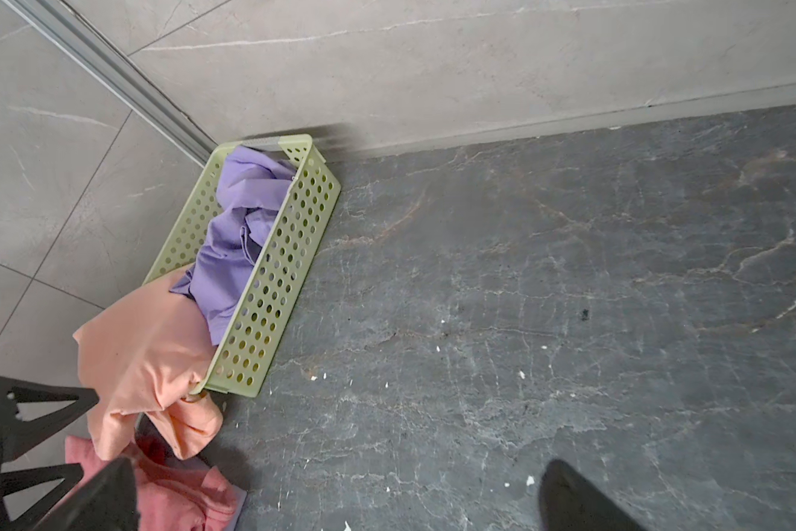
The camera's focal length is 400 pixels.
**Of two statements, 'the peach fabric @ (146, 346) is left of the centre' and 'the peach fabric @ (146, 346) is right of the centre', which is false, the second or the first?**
The second

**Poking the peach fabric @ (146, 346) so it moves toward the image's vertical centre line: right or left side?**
Left

